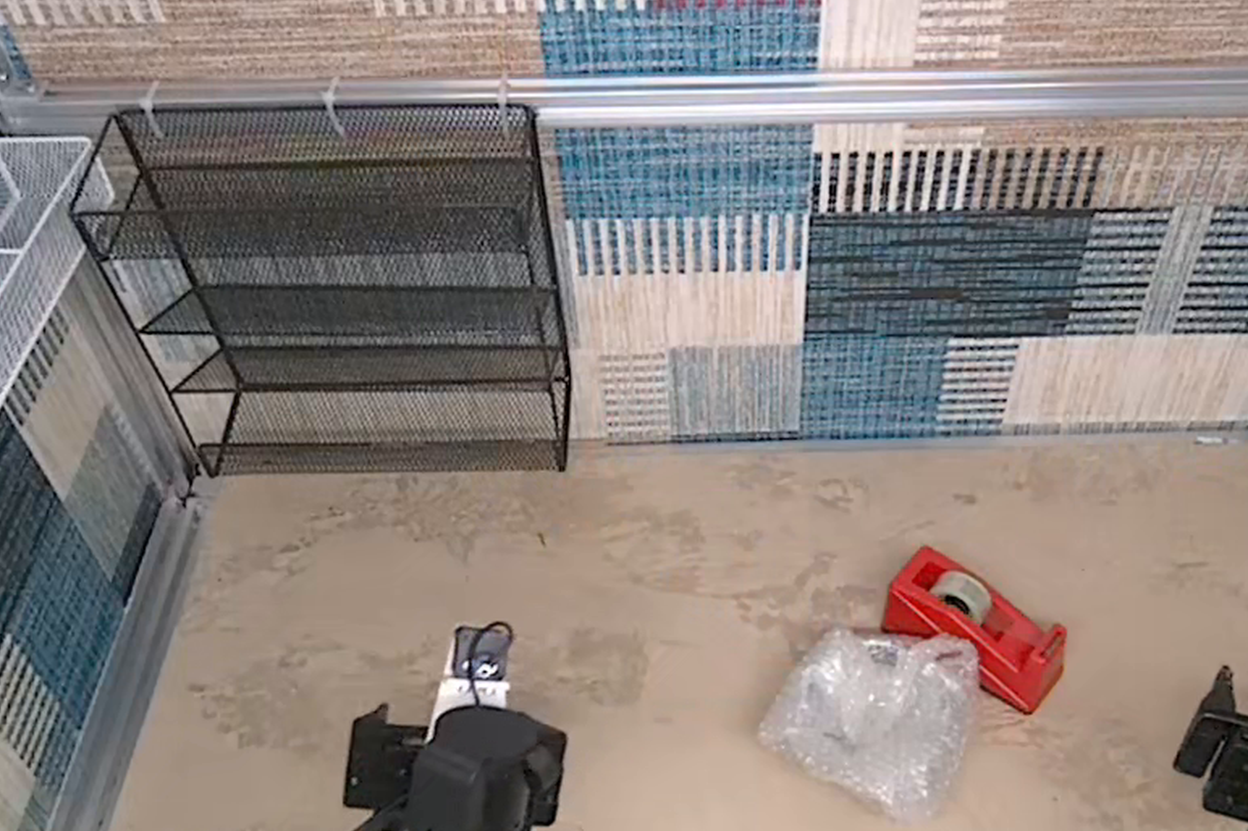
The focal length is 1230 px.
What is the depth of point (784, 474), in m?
1.22
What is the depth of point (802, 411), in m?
1.25
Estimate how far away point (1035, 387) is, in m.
1.23
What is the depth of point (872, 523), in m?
1.19
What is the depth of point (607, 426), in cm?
125.0
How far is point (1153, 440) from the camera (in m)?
1.26
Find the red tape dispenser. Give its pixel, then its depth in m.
(1022, 657), 1.007 m
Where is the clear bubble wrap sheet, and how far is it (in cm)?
(876, 720), 97.6 cm
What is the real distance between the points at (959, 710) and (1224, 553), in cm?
34.7
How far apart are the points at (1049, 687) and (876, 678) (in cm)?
16.5
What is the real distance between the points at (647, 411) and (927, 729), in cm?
47.0
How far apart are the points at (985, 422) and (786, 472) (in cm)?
22.2
